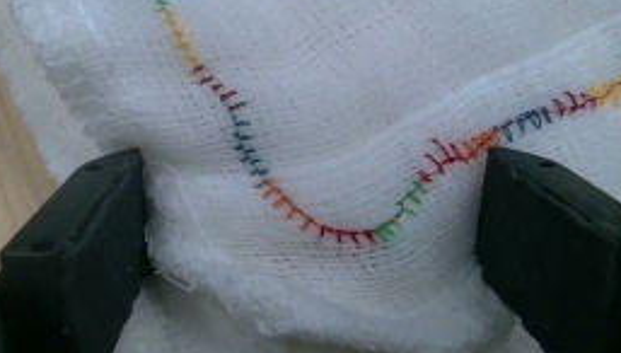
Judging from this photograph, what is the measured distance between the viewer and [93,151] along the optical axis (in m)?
0.090

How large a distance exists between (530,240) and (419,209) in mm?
18

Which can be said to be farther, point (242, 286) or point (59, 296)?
point (242, 286)

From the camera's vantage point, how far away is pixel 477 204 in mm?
95

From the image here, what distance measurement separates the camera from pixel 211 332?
83 mm

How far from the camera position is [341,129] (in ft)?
0.303

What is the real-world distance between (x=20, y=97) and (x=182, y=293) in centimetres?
5.4

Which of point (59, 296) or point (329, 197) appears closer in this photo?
point (59, 296)

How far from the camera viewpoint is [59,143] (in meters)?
0.094

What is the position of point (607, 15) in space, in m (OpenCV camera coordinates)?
(0.060, -0.033, 0.109)

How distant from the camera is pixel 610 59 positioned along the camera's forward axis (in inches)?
4.17

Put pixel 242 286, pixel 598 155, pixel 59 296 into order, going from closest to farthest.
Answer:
1. pixel 59 296
2. pixel 242 286
3. pixel 598 155

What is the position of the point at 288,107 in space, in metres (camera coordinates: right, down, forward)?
(-0.004, -0.012, 0.090)

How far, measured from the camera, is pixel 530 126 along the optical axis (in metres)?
0.099

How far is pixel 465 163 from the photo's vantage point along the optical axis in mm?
95

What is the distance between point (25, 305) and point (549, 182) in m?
0.073

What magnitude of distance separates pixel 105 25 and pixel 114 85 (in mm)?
10

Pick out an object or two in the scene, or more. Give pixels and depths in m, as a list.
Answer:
- cloth (361,37): 0.098 m
